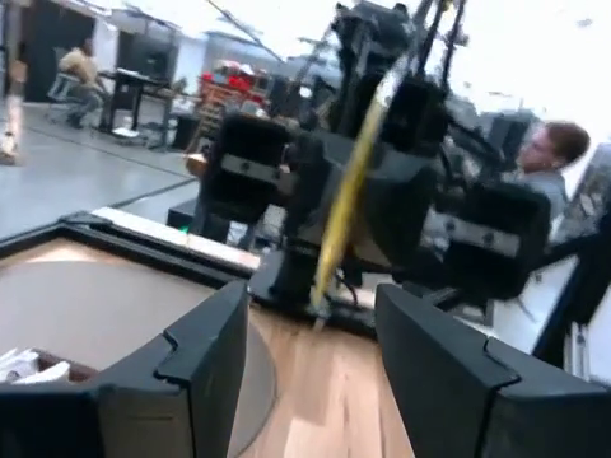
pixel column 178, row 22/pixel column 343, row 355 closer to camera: pixel column 343, row 355
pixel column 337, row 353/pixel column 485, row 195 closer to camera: pixel column 485, row 195
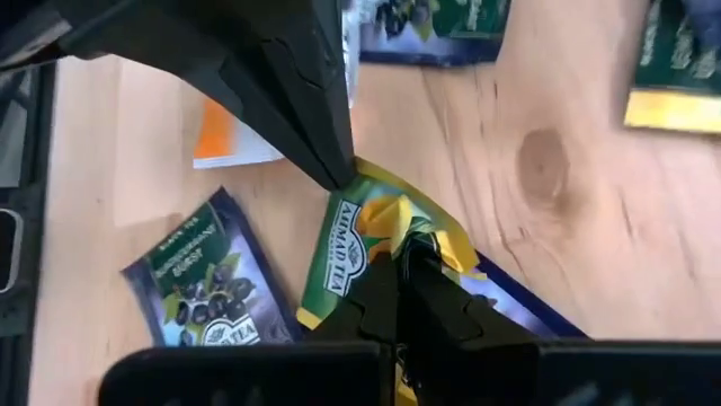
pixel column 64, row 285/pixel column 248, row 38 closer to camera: pixel column 248, row 38
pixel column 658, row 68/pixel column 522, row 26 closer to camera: pixel column 658, row 68
